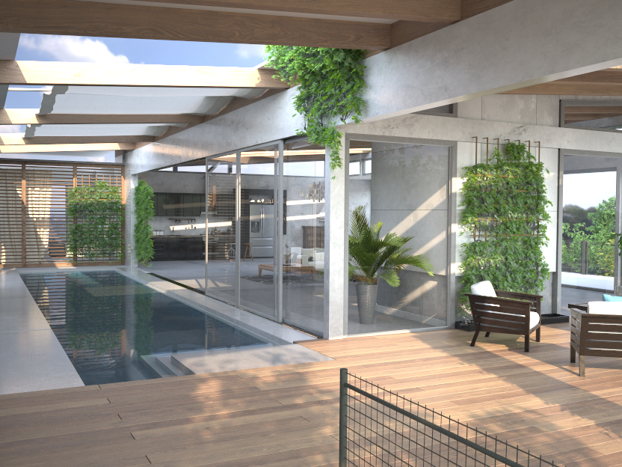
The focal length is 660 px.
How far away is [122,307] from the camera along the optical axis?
11.9 metres

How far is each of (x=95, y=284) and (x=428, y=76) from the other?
11.2m

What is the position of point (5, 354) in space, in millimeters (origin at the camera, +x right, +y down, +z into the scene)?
(-3455, 1366, 7549)

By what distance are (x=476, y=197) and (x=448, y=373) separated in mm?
3380

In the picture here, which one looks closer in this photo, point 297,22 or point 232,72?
point 297,22

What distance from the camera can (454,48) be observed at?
6178mm

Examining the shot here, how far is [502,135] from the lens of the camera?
9659 millimetres

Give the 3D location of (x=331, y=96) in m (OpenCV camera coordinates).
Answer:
(0.25, -1.69, 8.19)

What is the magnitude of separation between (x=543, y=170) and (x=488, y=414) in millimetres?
5717

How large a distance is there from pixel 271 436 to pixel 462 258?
211 inches

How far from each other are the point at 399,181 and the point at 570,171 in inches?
127

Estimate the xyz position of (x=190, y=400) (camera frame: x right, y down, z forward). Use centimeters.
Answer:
(-103, 143, 569)

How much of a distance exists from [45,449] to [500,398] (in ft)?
12.1

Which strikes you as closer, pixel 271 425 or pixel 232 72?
pixel 271 425

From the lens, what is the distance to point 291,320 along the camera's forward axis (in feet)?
32.0

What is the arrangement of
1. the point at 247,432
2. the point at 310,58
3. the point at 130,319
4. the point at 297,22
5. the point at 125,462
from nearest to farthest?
the point at 125,462 → the point at 247,432 → the point at 297,22 → the point at 310,58 → the point at 130,319

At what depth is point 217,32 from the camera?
6325 millimetres

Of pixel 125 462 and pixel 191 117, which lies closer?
pixel 125 462

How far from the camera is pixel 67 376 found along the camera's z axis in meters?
6.58

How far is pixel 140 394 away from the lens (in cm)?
587

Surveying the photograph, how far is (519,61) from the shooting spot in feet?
17.8

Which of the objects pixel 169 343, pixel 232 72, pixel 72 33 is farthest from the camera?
pixel 232 72

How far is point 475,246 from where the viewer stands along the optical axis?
30.5 ft
